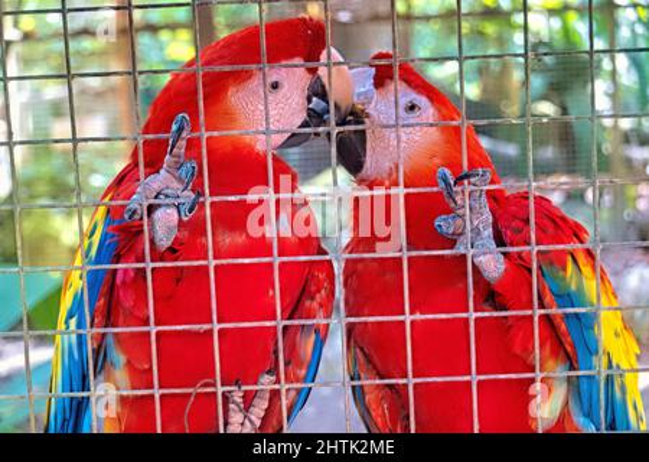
**Checking: how far is the scarlet macaw at pixel [188, 243] from my camera right now? A rough figure will do.**
91 cm.

**In this picture, how far from the camera is the spot at pixel [315, 93]? A rough figure will do.**
92 cm.

**At what distance from the camera does the spot at pixel [175, 155] appear? A rough figure will do.**
83 cm.

**How far back from the lens is the spot at pixel [486, 293]? A rough figure will do.**
90 cm.

